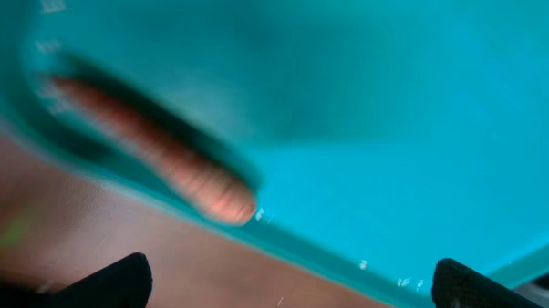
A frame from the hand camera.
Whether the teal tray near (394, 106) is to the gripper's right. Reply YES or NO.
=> YES
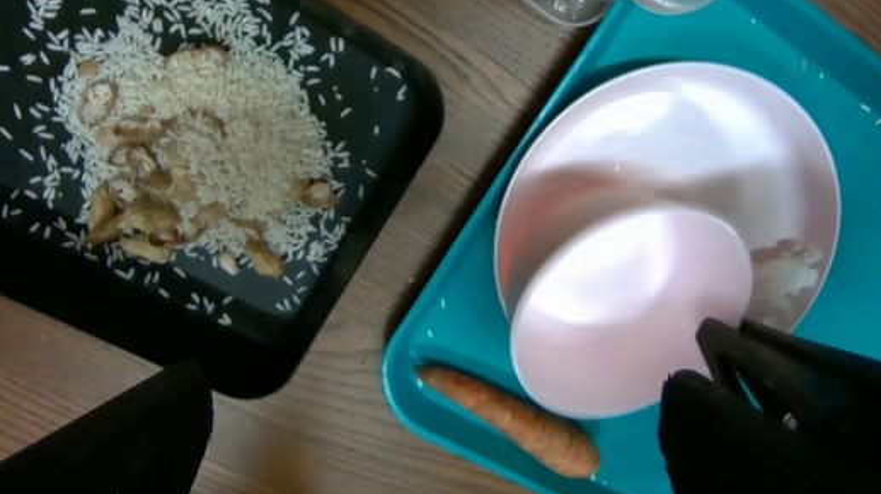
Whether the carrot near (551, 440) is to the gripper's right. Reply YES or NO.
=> YES
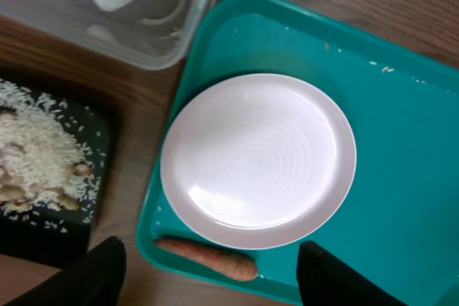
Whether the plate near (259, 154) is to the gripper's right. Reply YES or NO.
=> YES
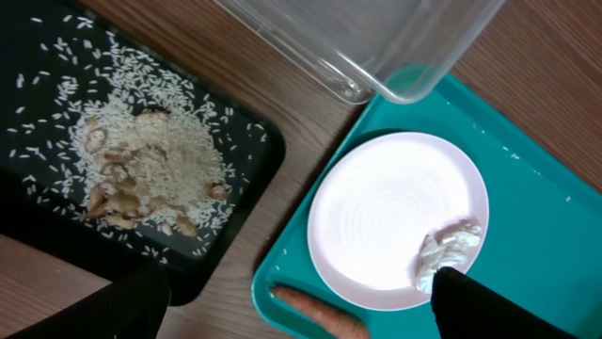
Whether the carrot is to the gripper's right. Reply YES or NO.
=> YES
